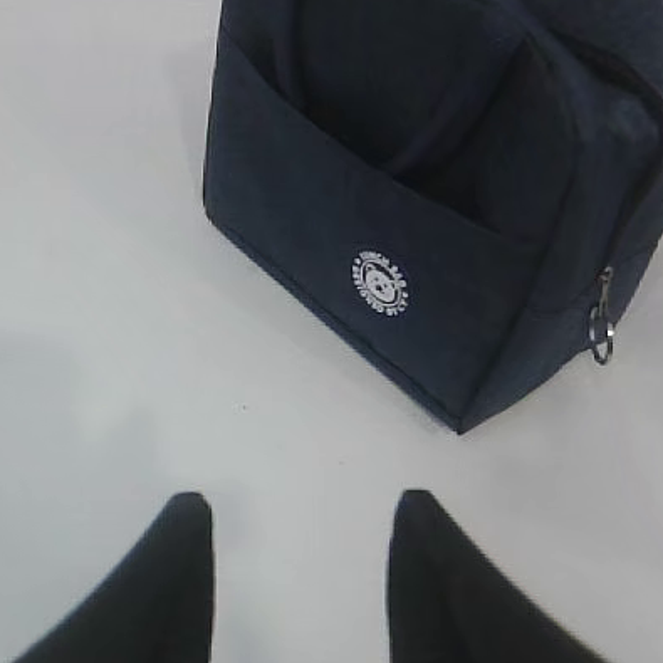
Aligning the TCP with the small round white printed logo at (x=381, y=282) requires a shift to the right.
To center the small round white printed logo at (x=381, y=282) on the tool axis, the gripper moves 4 cm to the right and 4 cm down.
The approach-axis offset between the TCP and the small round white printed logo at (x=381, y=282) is 26 cm.
